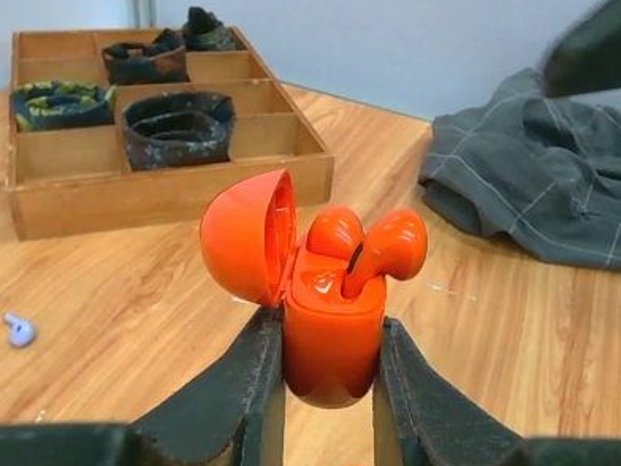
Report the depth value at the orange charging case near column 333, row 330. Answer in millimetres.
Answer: 115 mm
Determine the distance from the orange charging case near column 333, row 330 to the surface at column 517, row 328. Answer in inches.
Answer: 14.6 in
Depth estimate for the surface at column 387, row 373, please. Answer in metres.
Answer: 0.102 m
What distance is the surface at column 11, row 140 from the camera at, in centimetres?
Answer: 52.1 cm
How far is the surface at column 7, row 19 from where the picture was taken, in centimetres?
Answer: 72.6 cm
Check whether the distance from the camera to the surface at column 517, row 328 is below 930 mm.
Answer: yes
